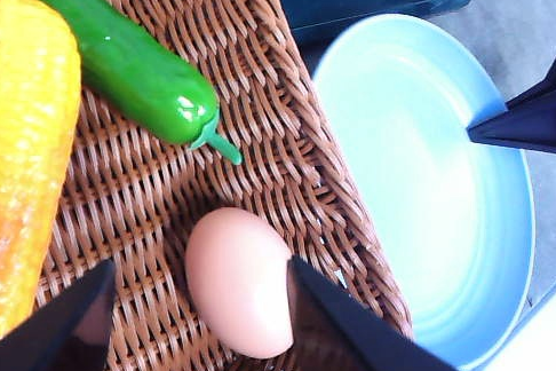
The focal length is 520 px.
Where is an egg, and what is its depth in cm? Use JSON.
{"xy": [237, 255], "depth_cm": 20.0}
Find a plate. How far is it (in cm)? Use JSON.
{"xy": [400, 88], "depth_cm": 34.3}
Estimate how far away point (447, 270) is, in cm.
32.8
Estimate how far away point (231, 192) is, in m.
0.235
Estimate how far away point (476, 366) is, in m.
0.330
